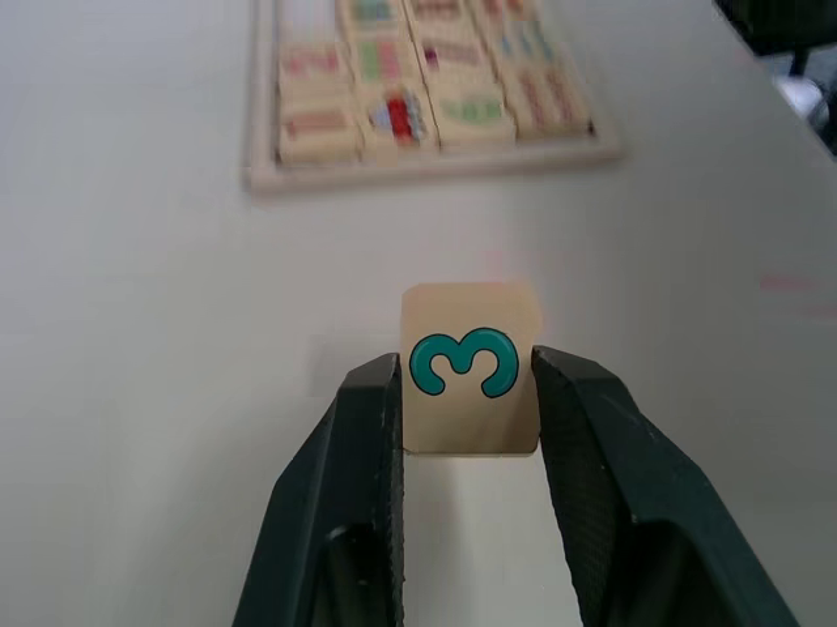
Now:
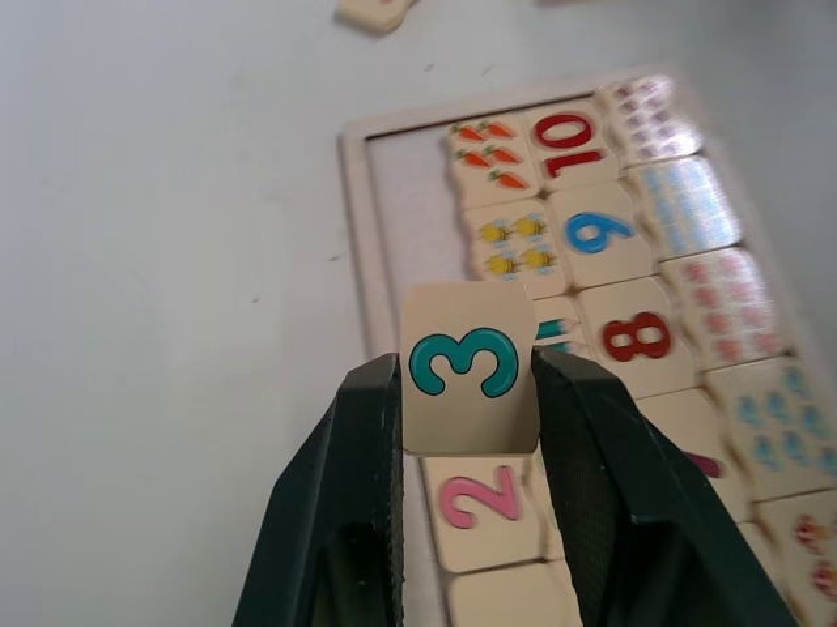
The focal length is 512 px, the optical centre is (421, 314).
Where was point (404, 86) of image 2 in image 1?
out of view
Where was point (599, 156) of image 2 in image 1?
out of view
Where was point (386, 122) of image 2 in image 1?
out of view
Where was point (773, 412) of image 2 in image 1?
[516, 41]
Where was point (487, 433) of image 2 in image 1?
moved
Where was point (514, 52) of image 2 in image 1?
out of view
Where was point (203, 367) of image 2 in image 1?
[127, 26]
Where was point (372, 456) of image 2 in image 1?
on the gripper
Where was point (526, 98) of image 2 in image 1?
out of view
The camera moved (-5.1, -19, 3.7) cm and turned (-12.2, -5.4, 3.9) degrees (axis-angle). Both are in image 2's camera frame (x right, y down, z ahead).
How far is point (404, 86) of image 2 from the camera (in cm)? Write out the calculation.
Same point in image 1: out of view, so can't triangulate
Depth ≈ 20.4 cm
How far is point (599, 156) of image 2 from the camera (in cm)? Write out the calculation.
Same point in image 1: out of view, so can't triangulate
Depth ≈ 17.7 cm
